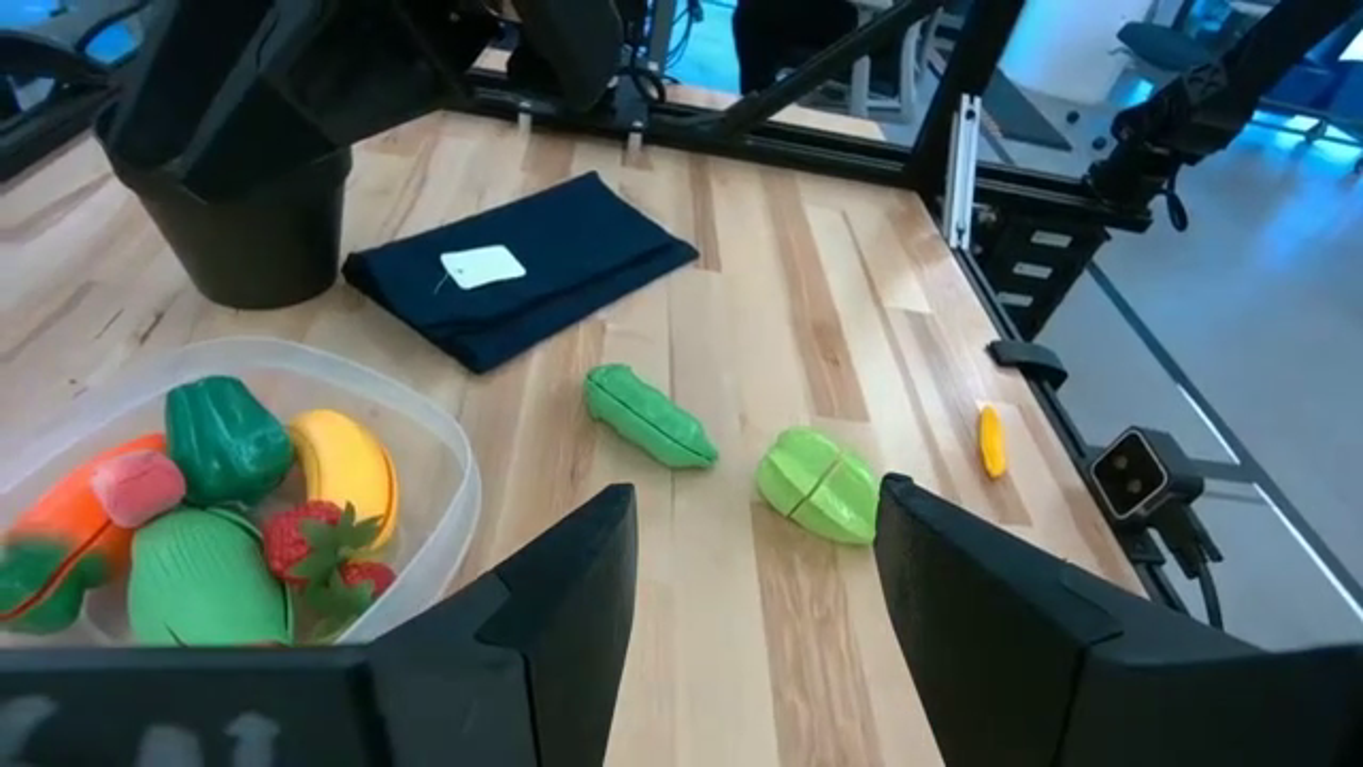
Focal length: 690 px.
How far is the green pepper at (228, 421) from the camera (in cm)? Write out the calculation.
Real size ≈ 5.5 cm
Endpoints: (228, 376), (228, 501)
Size in pixels = 501 − 376 = 125 px
Distance = focal length × real size / size in pixels = 690 × 5.5 / 125 = 30.4 cm
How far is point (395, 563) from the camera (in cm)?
30.4
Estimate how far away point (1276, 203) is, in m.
3.832
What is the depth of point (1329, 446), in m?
2.159
